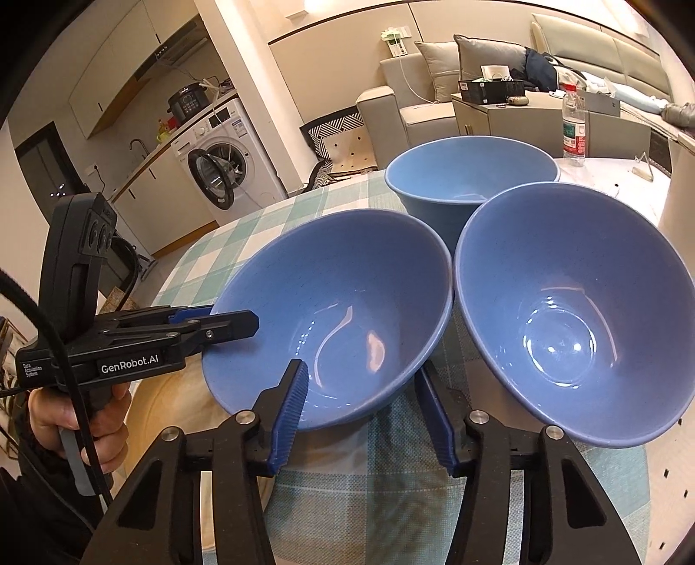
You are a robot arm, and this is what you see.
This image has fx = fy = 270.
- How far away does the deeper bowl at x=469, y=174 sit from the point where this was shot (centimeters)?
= 26.5
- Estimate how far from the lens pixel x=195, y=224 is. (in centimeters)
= 187.9
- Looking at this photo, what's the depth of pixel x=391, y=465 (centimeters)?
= 14.9
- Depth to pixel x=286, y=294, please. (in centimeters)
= 21.8
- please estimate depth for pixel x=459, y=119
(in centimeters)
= 78.8
